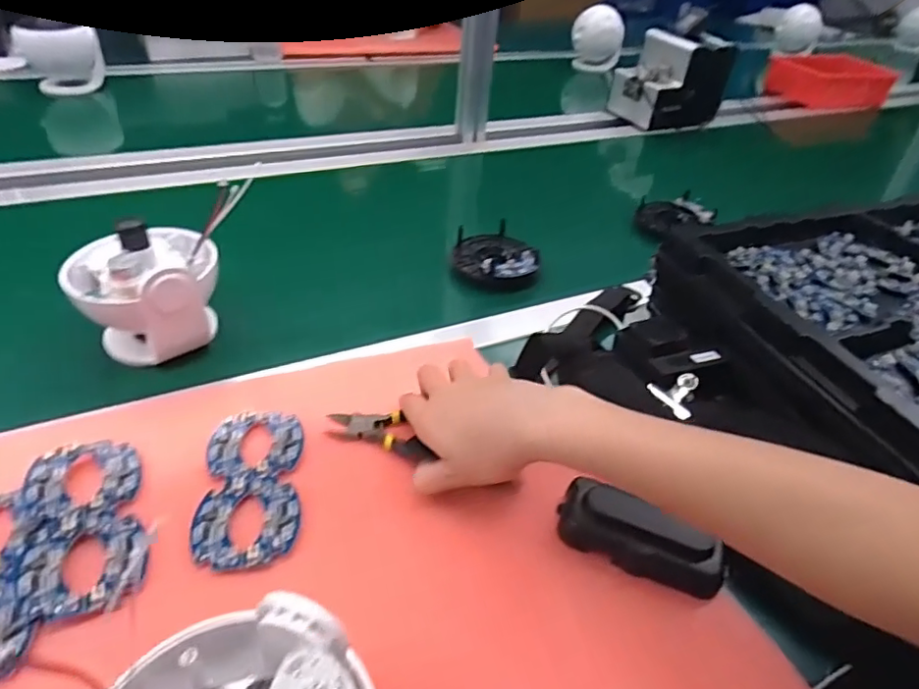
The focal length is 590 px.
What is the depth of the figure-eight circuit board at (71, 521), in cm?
37.1
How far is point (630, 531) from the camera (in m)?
0.370
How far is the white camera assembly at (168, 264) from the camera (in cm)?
51.5
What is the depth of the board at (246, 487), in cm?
40.5
